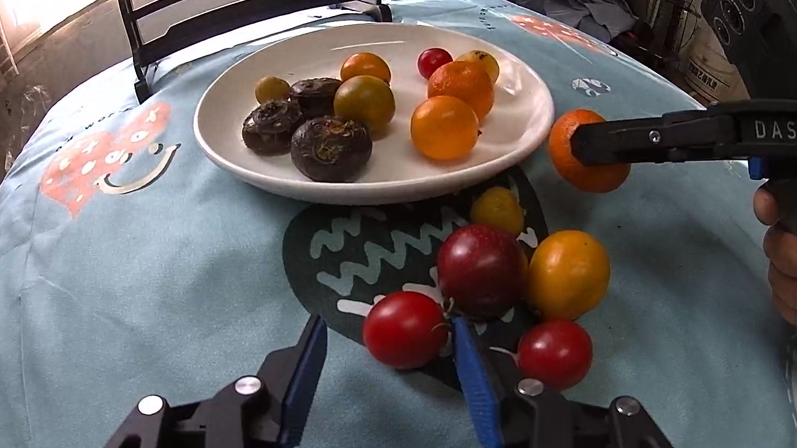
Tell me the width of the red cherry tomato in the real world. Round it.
about 3 centimeters
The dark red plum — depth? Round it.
about 12 centimeters
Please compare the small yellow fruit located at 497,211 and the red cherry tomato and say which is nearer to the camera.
the red cherry tomato
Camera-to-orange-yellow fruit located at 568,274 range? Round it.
about 12 centimeters
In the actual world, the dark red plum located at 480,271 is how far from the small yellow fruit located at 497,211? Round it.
about 4 centimeters
